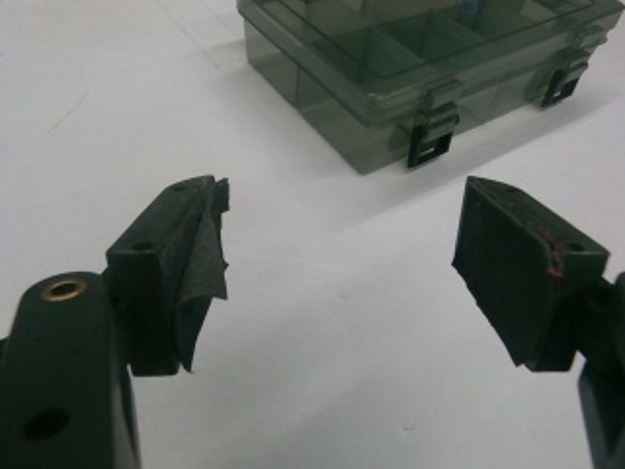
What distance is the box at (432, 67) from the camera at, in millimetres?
Around 198mm
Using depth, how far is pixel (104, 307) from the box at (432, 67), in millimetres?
Around 182mm
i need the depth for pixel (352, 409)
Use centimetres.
Around 14.7cm
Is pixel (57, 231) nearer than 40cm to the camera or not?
Yes
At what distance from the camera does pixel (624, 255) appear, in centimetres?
Around 20.1cm
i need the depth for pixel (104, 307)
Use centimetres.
Around 6.9cm
